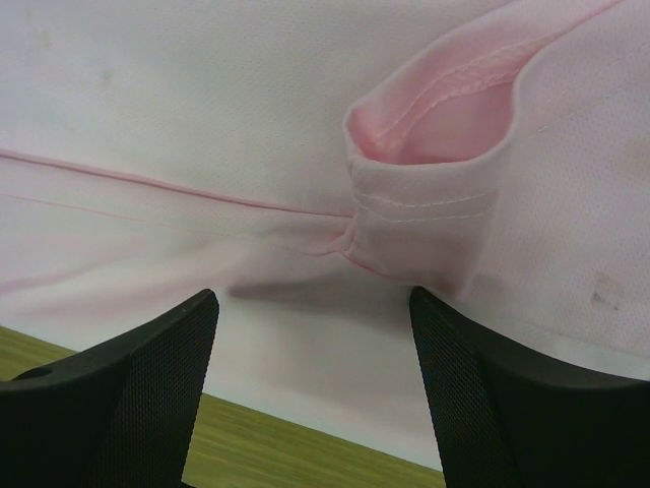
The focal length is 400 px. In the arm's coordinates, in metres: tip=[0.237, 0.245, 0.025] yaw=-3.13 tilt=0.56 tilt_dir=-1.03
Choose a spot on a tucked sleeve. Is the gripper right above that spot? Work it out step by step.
Tucked sleeve: pixel (436, 203)
Spot straight below the gripper: (317, 289)
Gap right in the image ~ 0.041 m
Gap up in the image ~ 0.041 m
Image right, in the arm's axes = (cos(yaw), sin(yaw)) = (cos(-3.13), sin(-3.13)) = (-1.000, -0.012)
Image up, in the arm's axes = (-sin(yaw), cos(yaw)) = (0.012, -1.000)
Move = gap right * image right + gap up * image up = 0.041 * (-1.000, -0.012) + 0.041 * (0.012, -1.000) = (-0.041, -0.041) m
Target = tip + move = (0.237, 0.245) + (-0.041, -0.041) = (0.196, 0.204) m
Length of the move = sqrt((-0.041)**2 + (-0.041)**2) = 0.058 m
Lined up (within 0.02 m)? 0.058 >= 0.02, so no
